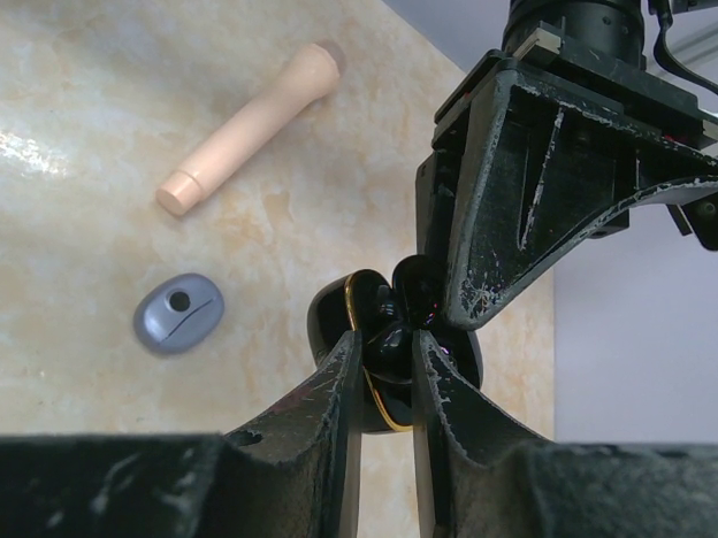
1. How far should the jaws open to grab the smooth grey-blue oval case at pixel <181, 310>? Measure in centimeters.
The span of the smooth grey-blue oval case at pixel <181, 310> from edge to edge is 6.2 cm.
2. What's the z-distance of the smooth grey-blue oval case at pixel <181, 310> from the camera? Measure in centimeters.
The smooth grey-blue oval case at pixel <181, 310> lies at roughly 34.1 cm from the camera.
